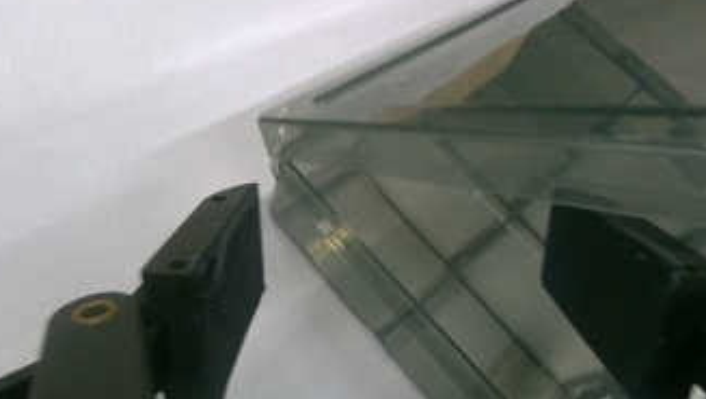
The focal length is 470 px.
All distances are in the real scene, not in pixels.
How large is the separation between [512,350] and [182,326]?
14.9 centimetres

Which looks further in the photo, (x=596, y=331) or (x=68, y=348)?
(x=596, y=331)

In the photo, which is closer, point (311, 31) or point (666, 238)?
point (666, 238)

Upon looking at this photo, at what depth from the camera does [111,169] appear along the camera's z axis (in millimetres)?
174

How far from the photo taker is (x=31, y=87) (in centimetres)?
18.2

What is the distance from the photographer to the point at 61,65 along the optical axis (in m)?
0.190

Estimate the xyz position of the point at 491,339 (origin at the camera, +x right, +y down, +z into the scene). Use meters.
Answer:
(0.055, 0.056, 0.184)

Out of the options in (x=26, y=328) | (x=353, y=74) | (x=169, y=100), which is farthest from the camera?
(x=353, y=74)

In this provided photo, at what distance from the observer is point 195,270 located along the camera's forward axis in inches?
2.78

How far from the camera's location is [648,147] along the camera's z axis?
0.072 m

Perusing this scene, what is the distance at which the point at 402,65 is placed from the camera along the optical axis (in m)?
0.246

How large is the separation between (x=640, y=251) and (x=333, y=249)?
3.59 inches

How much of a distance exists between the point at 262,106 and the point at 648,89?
0.630ft

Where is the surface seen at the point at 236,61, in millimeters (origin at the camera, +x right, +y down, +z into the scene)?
(-54, -64, 218)

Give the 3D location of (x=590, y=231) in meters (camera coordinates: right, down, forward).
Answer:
(0.045, 0.006, 0.087)

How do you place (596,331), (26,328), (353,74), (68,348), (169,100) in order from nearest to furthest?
1. (68,348)
2. (596,331)
3. (26,328)
4. (169,100)
5. (353,74)

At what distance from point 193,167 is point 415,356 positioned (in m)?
0.110

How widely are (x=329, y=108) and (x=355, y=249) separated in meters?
0.090

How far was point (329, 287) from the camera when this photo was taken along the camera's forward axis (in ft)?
0.575

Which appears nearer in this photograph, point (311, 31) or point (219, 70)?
point (219, 70)

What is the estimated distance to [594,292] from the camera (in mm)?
87

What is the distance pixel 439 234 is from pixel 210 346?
0.428ft

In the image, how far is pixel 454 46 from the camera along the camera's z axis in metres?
0.265
